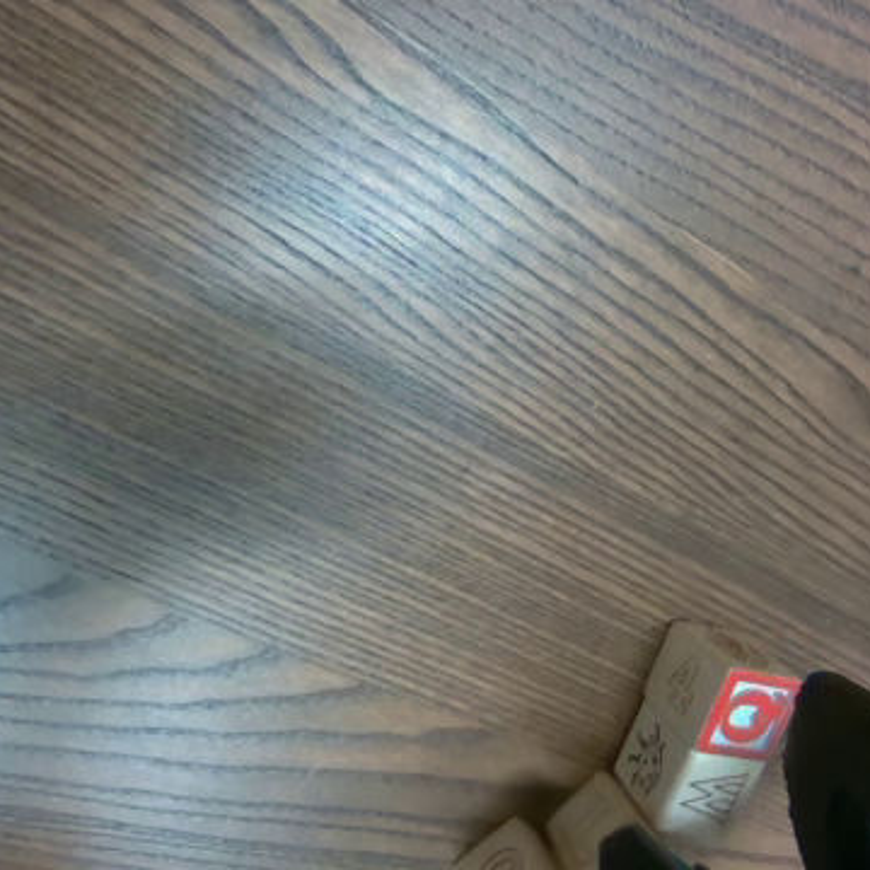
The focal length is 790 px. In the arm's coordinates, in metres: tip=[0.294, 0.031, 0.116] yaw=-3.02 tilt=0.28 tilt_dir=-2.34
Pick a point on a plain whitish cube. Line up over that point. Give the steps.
Plain whitish cube: pixel (595, 810)
Going straight down, the gripper lands at: (261, 433)
Error right in the image ≈ 0.109 m
Error up in the image ≈ -0.139 m
Image right, in the arm's axes = (cos(yaw), sin(yaw)) = (cos(-3.02), sin(-3.02)) = (-0.993, -0.121)
Image up, in the arm's axes = (-sin(yaw), cos(yaw)) = (0.121, -0.993)
Move = error right * image right + error up * image up = 0.109 * (-0.993, -0.121) + (-0.139) * (0.121, -0.993) = (-0.125, 0.125) m
Target = tip + move = (0.294, 0.031) + (-0.125, 0.125) = (0.169, 0.156) m
Length of the move = sqrt((-0.125)^2 + 0.125^2) = 0.177 m
Lined up to begin with (within 0.02 m)? 0.177 >= 0.02, so no
